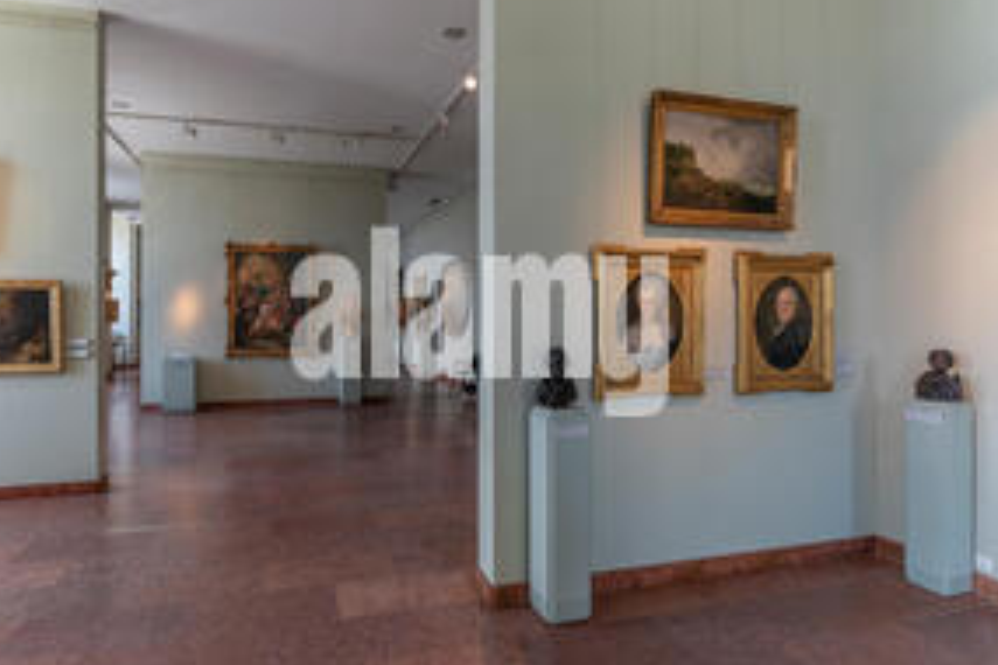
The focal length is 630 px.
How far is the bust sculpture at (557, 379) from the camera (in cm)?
411.3
